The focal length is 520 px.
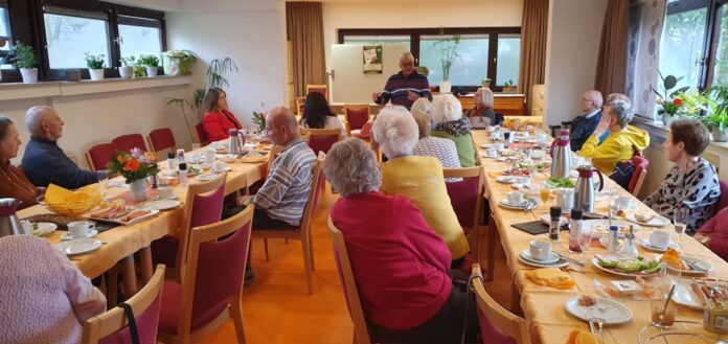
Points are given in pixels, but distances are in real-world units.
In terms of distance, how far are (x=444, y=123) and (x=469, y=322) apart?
215cm

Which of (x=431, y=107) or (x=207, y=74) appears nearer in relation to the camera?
(x=431, y=107)

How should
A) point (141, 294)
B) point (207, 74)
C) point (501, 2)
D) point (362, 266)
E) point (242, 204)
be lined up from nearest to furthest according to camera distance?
point (141, 294) < point (362, 266) < point (242, 204) < point (207, 74) < point (501, 2)

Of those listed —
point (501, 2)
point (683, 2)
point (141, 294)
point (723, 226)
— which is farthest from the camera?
point (501, 2)

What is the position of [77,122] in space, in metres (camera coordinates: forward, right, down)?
(5.06, -2.76, -0.48)

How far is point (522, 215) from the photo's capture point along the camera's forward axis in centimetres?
252

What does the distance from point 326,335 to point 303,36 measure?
24.4ft

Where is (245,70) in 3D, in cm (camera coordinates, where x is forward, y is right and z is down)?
(702, -159, -136)

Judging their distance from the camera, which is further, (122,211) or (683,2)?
(683,2)

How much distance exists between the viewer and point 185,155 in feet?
13.9

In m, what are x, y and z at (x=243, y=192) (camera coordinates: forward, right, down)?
(4.05, -0.93, 0.16)

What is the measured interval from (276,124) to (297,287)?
1.09 meters

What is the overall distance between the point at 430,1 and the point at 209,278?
8.13 metres

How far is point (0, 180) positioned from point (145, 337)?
2026 millimetres

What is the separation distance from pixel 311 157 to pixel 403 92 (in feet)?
9.34

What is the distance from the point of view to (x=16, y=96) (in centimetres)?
409

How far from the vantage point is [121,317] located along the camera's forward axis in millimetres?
1345

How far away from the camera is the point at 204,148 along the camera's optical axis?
443 cm

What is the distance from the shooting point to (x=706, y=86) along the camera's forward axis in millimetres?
4621

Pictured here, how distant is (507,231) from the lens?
2.28 metres

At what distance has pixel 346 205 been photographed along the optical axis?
2.00 m

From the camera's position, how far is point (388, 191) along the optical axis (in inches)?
101

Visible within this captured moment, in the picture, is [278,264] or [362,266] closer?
[362,266]
